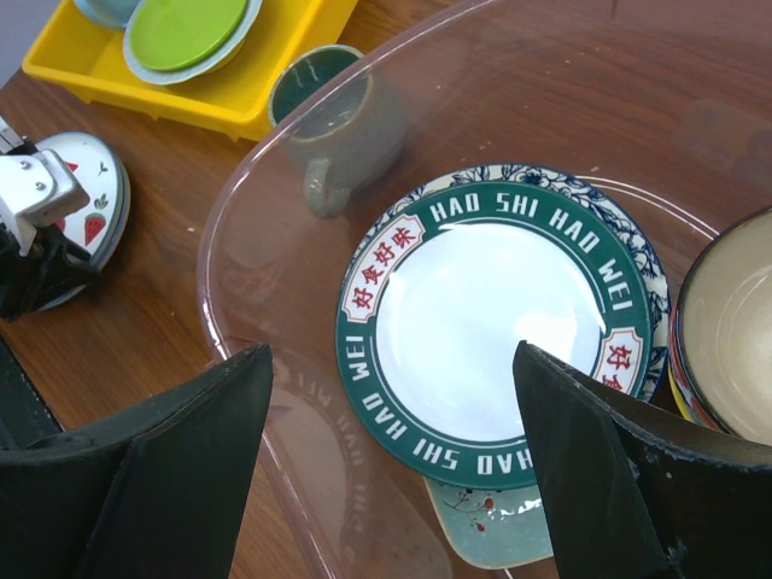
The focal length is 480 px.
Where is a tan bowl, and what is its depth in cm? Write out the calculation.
Position in the image: (725, 300)
Endpoints: (724, 232), (724, 425)
Size in pixels = 425 - 232 = 193 px
Real size: about 8.8 cm
Depth = focal length * real size / size in pixels = 480 * 8.8 / 193 = 21.9 cm
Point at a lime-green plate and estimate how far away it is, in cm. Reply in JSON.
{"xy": [175, 33], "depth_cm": 51.7}
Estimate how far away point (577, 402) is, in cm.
9.6
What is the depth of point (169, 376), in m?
0.437
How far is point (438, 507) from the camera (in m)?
0.306
